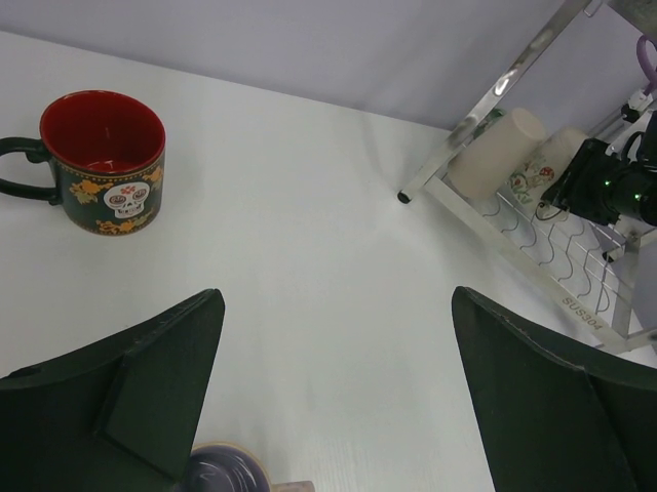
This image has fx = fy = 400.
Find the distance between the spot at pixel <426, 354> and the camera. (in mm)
Its depth is about 515mm.
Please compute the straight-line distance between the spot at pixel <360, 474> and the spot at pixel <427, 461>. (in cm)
roughly 8.4cm
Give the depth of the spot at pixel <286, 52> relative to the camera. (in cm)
That's 60.2cm.
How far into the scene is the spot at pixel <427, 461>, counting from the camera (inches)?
Roughly 17.5in.
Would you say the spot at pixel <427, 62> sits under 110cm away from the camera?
Yes.
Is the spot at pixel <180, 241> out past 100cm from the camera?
No.
